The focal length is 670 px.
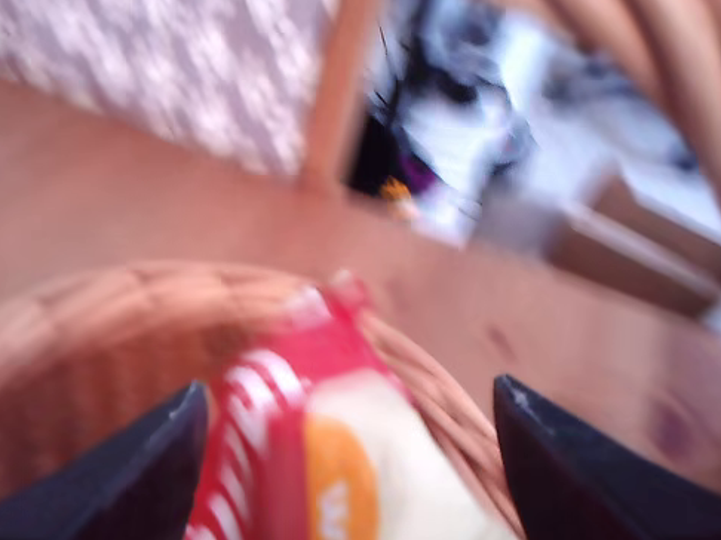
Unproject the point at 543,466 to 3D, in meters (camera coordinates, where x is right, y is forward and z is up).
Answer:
(0.029, 0.109, -0.031)

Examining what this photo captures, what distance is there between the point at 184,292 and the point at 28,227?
0.697 ft

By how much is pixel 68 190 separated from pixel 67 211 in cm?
1.9

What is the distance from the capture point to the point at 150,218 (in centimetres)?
38.0

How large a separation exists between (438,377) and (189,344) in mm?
77

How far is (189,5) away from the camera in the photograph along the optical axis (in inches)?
16.07

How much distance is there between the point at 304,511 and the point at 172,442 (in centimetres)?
4.6

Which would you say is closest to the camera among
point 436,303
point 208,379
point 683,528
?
point 683,528

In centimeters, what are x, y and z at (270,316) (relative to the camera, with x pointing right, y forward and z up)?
(-2.7, 19.8, -1.4)

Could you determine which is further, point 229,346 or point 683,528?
point 229,346

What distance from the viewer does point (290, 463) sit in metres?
0.148

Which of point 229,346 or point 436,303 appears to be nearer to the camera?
point 229,346

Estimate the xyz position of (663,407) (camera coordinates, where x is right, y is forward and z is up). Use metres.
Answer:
(0.152, 0.349, -0.069)

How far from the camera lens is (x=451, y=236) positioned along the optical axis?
0.414 m

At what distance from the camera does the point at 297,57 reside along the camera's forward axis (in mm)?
402

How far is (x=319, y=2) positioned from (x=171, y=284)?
0.816ft

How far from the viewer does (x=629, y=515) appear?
0.085m

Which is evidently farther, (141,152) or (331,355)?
(141,152)

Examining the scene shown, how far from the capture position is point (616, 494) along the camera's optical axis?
8.9 centimetres

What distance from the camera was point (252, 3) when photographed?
394mm

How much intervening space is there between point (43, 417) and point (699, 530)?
0.589 feet

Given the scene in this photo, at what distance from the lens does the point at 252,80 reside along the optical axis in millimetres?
419

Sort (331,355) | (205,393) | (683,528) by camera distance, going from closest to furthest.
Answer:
(683,528)
(205,393)
(331,355)
